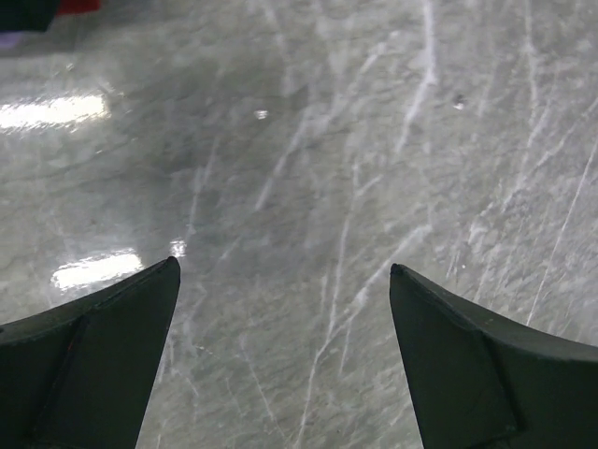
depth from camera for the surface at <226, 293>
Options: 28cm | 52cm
28cm
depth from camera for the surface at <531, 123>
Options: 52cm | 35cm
35cm
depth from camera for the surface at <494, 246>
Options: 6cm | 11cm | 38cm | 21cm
38cm
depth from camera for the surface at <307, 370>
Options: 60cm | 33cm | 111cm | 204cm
33cm
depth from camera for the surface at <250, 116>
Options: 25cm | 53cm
25cm
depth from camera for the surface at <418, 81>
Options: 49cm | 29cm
29cm
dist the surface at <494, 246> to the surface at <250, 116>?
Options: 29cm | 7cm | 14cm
29cm
